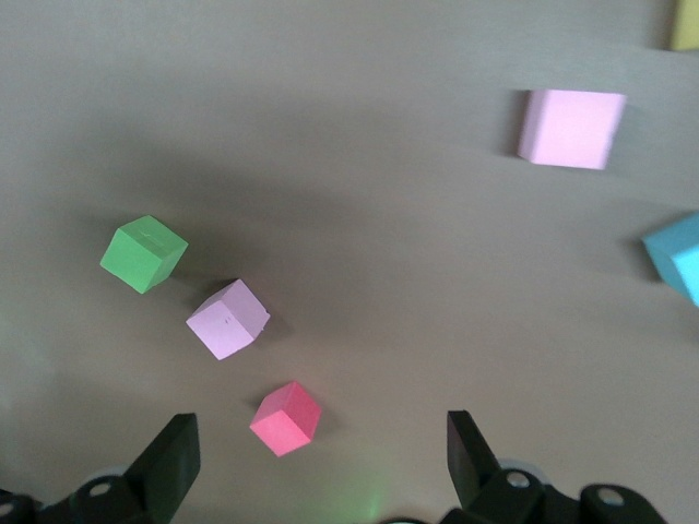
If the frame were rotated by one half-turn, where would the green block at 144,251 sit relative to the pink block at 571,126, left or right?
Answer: right
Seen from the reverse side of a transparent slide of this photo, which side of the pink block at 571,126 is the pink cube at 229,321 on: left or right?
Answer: right
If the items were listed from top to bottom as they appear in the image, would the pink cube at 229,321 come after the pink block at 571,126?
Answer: yes
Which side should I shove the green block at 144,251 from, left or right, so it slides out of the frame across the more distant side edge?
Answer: left
